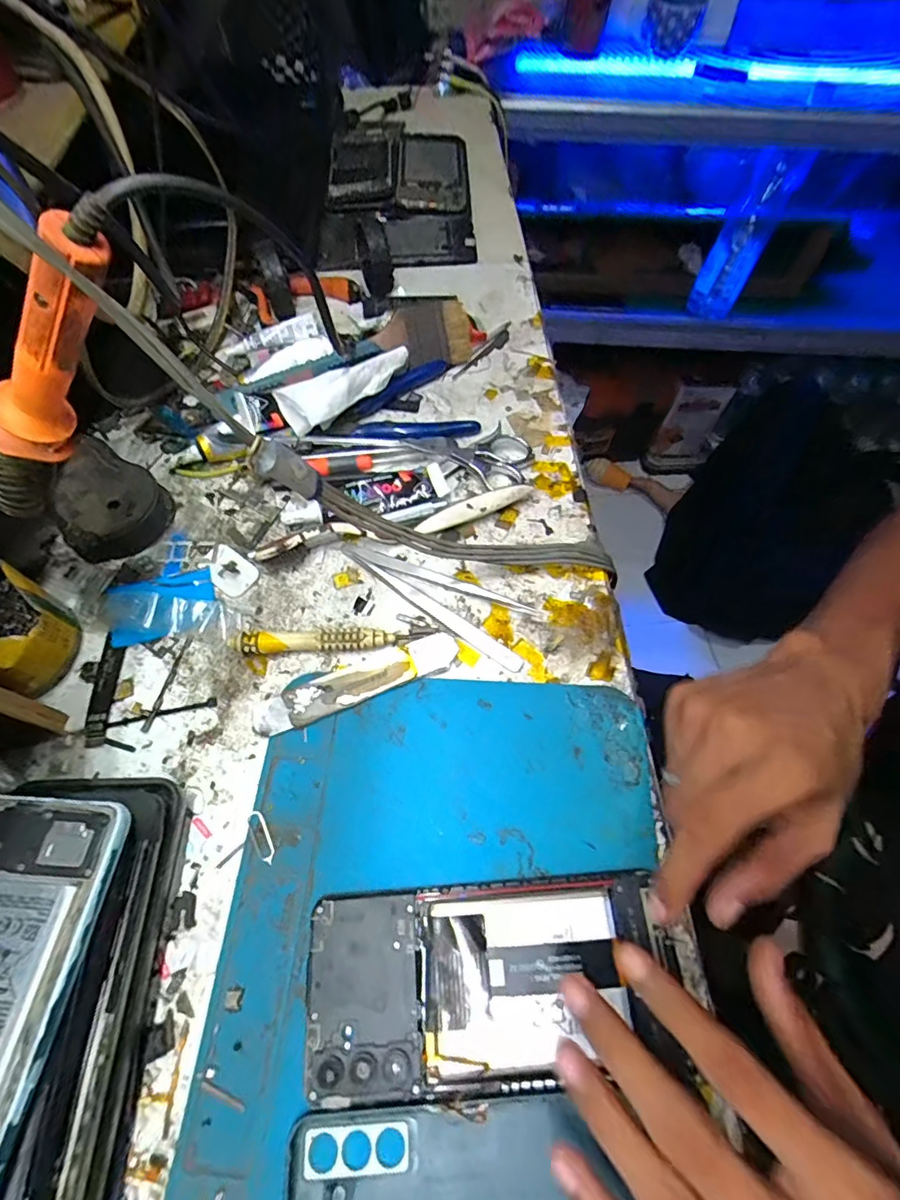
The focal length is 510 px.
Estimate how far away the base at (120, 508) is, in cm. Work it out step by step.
Edge pixels: (56, 472), (159, 540)
Physical span across the line of sight ≈ 8.1 cm
Apparent span = √((159 - 56)² + (540 - 472)²) = 123 px
Distance from the camera = focal length × physical span / apparent span = 510 × 8.1 / 123 = 33.6 cm
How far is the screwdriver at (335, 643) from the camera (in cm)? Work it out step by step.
Edge pixels: (232, 639), (436, 632)
Physical span across the line of sight ≈ 11.8 cm
Apparent span = √((436 - 232)² + (639 - 632)²) = 204 px
Distance from the camera = focal length × physical span / apparent span = 510 × 11.8 / 204 = 29.5 cm
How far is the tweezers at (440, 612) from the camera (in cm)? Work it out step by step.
Edge pixels: (360, 544), (522, 672)
Physical span across the line of sight ≈ 12.7 cm
Apparent span = √((522 - 360)² + (672 - 544)²) = 206 px
Distance from the camera = focal length × physical span / apparent span = 510 × 12.7 / 206 = 31.4 cm
